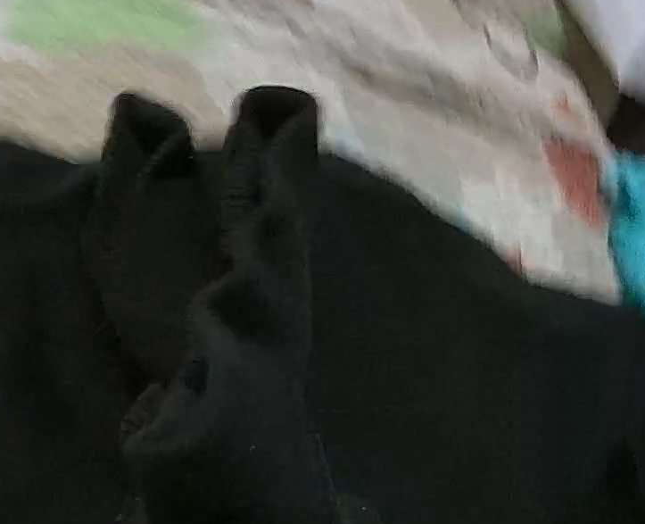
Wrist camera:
Compute the depth of point column 349, row 5 in camera coordinates.
A) 513 mm
B) 1077 mm
C) 354 mm
D) 743 mm

C

Compute the depth of point column 464, row 315 in camera coordinates.
A) 229 mm
B) 142 mm
C) 369 mm
D) 88 mm

A

Compute the depth of point column 337, row 522 in camera coordinates.
A) 87 mm
B) 50 mm

A

Compute the depth of point column 340, row 4 in camera coordinates.
A) 347 mm
B) 89 mm
C) 176 mm
D) 684 mm

A

Compute the depth of point column 475, row 502 in camera coordinates.
A) 102 mm
B) 188 mm

B

Compute the depth of point column 518, row 180 in camera coordinates.
A) 658 mm
B) 120 mm
C) 374 mm
D) 212 mm

C

